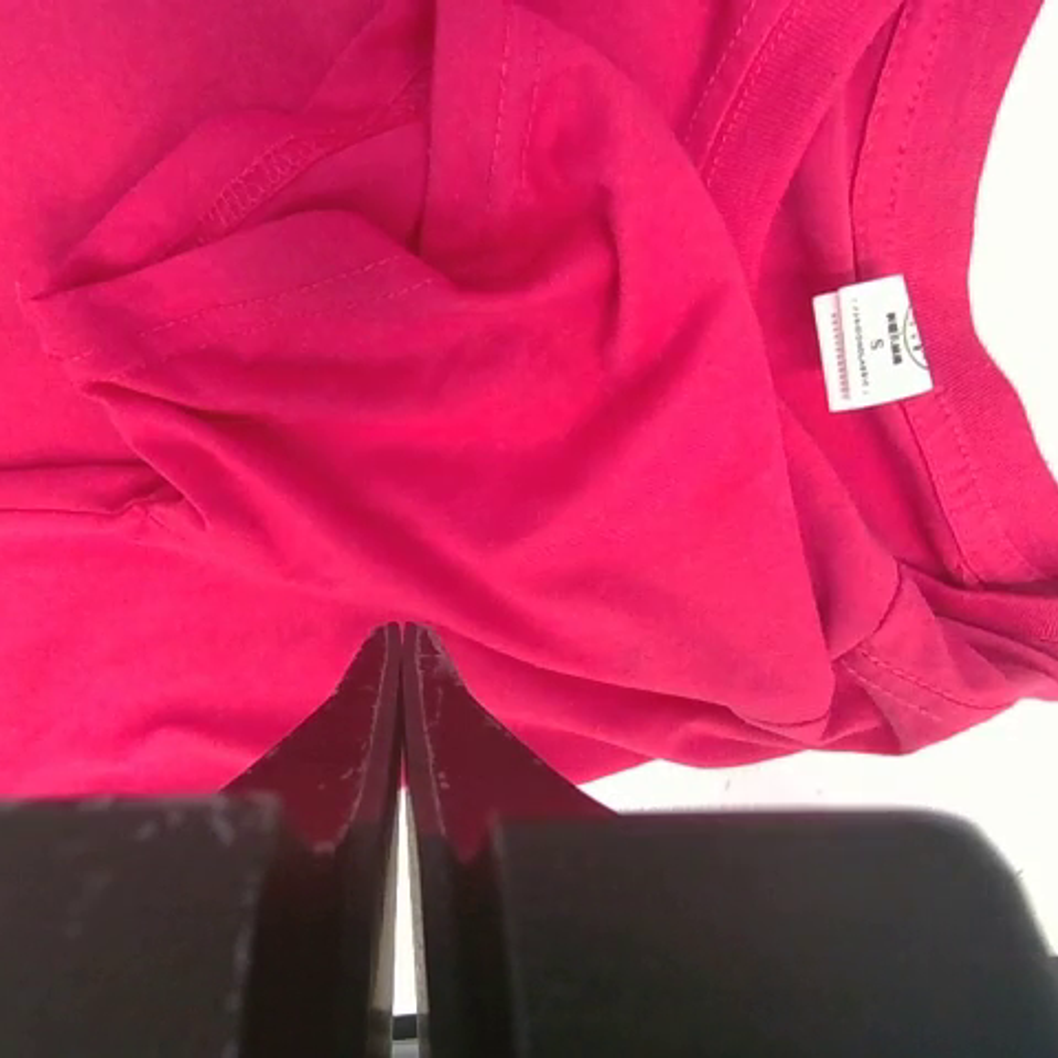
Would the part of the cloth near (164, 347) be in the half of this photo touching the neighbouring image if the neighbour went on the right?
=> no
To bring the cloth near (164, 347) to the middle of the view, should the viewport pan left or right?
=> left
